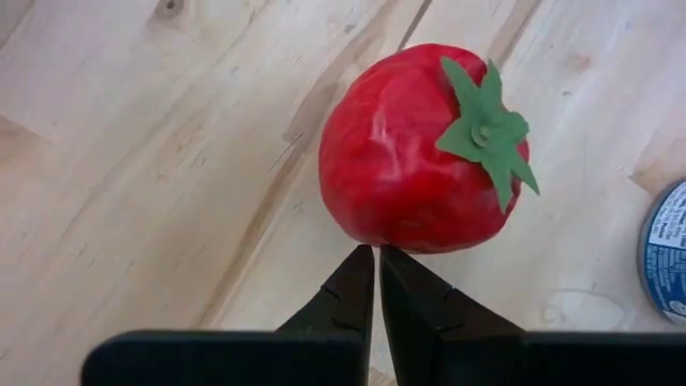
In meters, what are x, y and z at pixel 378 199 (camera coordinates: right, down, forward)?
(0.009, 0.001, 0.093)

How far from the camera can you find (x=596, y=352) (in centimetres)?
3.5

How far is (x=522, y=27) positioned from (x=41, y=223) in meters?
0.213

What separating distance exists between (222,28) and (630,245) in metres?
0.216

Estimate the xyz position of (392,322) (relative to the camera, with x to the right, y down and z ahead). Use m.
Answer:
(0.012, 0.032, 0.089)

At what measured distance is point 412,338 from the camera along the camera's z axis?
0.073 metres

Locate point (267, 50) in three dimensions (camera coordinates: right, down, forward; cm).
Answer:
(-3.1, -5.7, 13.7)

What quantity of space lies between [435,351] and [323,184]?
0.063m

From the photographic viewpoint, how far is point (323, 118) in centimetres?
14.2

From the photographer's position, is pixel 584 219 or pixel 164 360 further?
pixel 584 219

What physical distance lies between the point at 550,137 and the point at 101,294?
202 millimetres

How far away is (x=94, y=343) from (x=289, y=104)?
11.8 centimetres

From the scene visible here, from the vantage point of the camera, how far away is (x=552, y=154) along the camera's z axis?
6.43 inches

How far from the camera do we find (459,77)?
3.62 inches

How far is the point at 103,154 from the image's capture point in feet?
0.418

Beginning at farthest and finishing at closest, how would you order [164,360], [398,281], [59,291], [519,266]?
[519,266] → [59,291] → [398,281] → [164,360]

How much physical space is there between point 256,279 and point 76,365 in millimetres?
73

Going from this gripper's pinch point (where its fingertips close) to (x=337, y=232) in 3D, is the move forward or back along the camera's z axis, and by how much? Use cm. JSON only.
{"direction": "forward", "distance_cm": 3.6}

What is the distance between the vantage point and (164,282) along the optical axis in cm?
13.4

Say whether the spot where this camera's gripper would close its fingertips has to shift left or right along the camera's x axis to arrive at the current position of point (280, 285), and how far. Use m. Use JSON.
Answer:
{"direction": "left", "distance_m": 0.037}

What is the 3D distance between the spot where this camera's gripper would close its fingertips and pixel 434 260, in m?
0.055

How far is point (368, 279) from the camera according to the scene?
0.080 m

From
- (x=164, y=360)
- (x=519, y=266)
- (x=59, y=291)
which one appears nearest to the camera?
(x=164, y=360)

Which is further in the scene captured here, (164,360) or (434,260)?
(434,260)

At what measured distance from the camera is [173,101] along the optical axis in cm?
13.1

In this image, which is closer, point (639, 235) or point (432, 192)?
point (432, 192)

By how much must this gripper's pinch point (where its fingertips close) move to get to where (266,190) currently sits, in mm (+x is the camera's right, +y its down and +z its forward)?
(-42, -21, 30)
